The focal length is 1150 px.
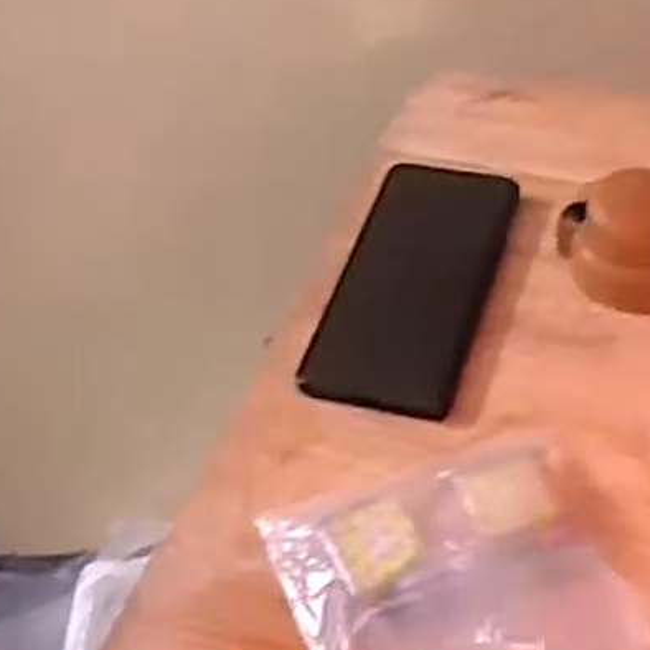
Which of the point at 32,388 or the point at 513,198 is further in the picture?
the point at 32,388

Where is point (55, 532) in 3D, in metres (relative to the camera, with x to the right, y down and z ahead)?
(-0.228, 0.175, 1.001)

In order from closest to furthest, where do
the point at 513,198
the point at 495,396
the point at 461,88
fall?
1. the point at 495,396
2. the point at 513,198
3. the point at 461,88

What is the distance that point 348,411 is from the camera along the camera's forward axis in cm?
54.6

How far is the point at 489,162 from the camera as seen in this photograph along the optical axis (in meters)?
0.644

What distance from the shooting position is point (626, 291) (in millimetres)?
560

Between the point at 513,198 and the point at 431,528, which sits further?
the point at 513,198

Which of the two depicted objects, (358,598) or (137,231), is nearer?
(358,598)

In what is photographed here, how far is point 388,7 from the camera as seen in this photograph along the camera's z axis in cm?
83.0

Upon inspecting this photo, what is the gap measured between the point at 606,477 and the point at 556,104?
0.900 feet

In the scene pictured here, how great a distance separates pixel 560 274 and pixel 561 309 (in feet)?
0.075

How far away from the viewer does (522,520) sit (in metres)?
0.474

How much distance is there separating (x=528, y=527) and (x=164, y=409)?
0.575 m

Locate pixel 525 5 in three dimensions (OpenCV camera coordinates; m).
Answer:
(0.143, -0.227, 0.804)

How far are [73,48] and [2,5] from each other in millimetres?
63

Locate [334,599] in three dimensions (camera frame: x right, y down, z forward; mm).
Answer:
(4, 108, 457)

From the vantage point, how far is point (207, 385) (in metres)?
0.997

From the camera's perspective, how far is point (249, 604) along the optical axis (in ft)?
1.600

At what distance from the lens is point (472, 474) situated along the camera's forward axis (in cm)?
49.9

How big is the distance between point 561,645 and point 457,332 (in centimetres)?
19.0

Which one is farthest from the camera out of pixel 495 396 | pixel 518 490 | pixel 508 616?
pixel 495 396

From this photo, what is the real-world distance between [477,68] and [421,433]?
15.26 inches

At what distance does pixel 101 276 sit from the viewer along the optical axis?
3.166ft
